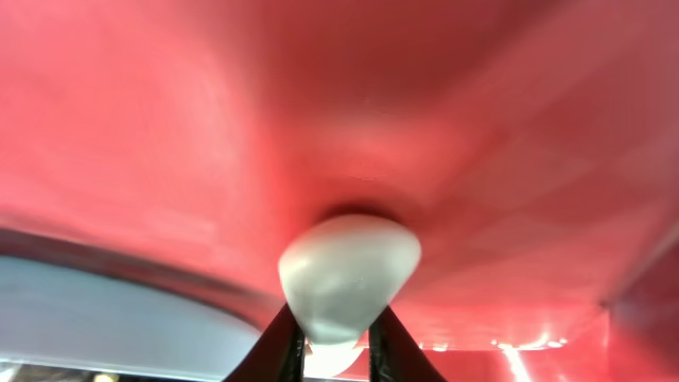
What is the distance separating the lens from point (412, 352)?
0.209ft

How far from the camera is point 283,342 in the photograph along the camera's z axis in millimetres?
69

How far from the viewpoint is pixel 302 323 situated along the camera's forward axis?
0.08 meters

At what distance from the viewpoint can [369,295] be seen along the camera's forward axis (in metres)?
0.08

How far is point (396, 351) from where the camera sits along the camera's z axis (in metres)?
0.06

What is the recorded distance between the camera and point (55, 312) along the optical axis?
92 millimetres
